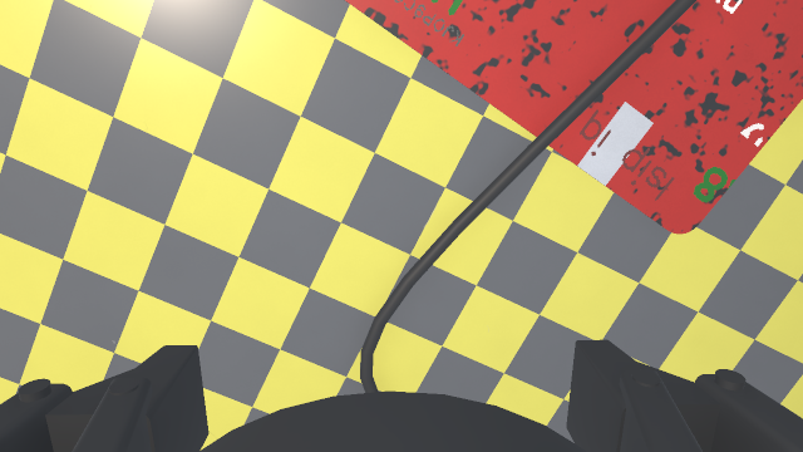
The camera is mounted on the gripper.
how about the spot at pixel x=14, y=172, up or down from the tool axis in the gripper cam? The gripper, to aim squarely at the spot at pixel x=14, y=172, must move in the image up.
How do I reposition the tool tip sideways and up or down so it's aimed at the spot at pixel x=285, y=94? To center the spot at pixel x=285, y=94 on the tool axis, the gripper moves 0.04 meters left and 0.06 meters up.
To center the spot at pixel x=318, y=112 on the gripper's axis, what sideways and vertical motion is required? Centering the claw on the spot at pixel x=318, y=112 means moving it 0.03 meters left and 0.05 meters up.
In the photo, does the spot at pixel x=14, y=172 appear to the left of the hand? yes
